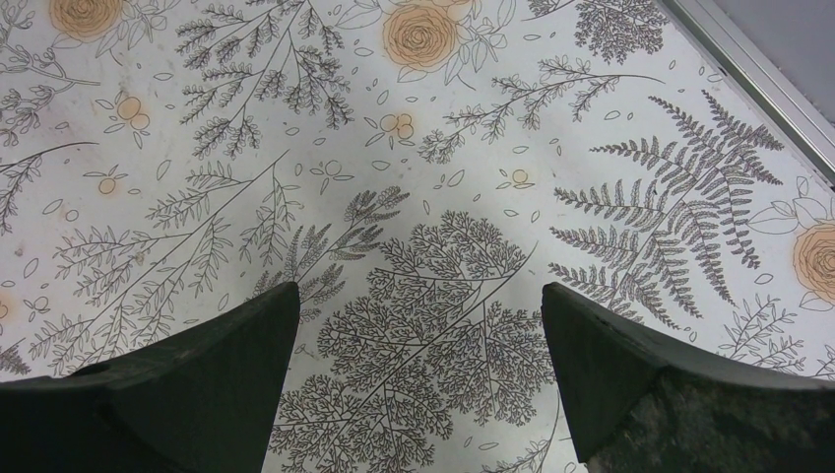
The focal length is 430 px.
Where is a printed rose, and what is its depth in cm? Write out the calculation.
Position in the image: (91, 24)
Endpoints: (51, 21), (116, 21)
Size in pixels = 116 - 51 = 65 px
Actual size ≈ 3.5 cm
Distance = focal length · actual size / size in pixels = 430 · 3.5 / 65 = 23.2 cm
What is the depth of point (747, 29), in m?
0.225
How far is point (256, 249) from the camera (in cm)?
21.0
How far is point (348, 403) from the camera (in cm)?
20.0
